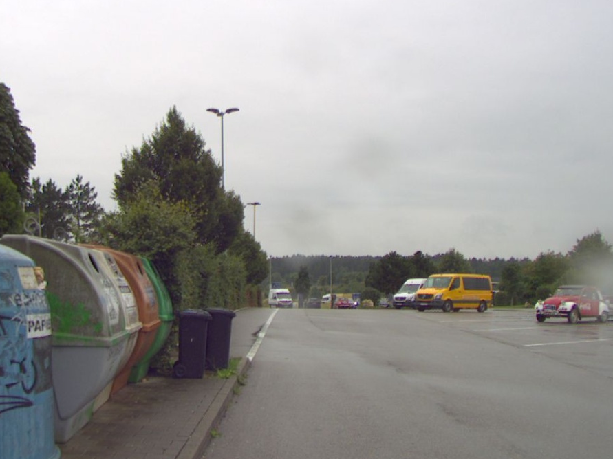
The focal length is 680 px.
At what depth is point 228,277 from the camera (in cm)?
3102

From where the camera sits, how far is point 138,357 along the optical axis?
7891mm

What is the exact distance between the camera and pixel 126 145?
813 inches

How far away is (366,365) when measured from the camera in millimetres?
12087

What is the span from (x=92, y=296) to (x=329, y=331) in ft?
47.6

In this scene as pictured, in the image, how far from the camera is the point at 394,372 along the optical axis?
37.9ft

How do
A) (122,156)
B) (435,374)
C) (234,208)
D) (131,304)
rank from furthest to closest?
(234,208) > (122,156) > (435,374) > (131,304)

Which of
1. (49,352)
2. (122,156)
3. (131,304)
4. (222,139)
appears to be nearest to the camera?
(49,352)

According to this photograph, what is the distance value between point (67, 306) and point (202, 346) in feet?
13.3

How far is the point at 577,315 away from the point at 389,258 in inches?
1423

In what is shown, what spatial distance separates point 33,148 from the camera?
41.4ft

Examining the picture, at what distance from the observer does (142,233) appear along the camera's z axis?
9.89 meters

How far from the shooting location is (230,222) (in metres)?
27.7

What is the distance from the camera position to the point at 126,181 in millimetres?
20063

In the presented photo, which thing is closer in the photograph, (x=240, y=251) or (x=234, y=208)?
(x=234, y=208)

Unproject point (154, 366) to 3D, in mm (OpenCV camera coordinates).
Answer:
(-2180, 1895, 9555)

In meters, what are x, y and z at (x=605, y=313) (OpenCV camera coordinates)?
(11.94, 3.43, 31.07)

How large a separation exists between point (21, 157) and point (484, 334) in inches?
532

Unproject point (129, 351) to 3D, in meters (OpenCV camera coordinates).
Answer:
(-1.82, 1.21, 6.81)

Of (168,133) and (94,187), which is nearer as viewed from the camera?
(168,133)

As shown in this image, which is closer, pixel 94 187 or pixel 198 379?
pixel 198 379

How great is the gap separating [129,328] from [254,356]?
692 cm

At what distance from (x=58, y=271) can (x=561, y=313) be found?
89.1 feet
